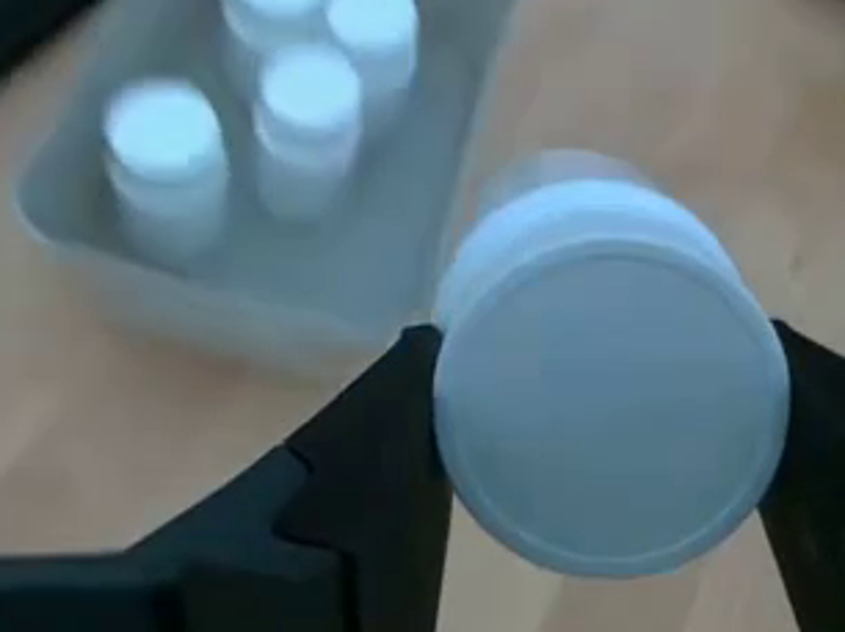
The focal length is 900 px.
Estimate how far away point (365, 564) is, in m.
0.064
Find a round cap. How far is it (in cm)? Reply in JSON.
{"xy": [161, 128], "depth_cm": 29.0}
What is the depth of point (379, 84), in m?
0.337
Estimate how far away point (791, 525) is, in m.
0.088
